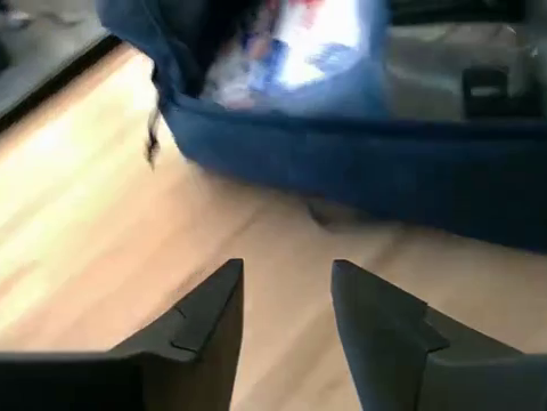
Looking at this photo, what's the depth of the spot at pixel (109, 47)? 49.4 centimeters
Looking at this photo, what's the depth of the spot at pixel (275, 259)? 25.1 centimeters
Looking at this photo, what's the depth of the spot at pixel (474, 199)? 18.4 centimeters
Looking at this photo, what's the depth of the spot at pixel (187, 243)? 27.7 centimeters
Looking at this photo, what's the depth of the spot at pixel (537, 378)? 4.0 centimeters
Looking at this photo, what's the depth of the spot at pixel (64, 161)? 37.9 centimeters
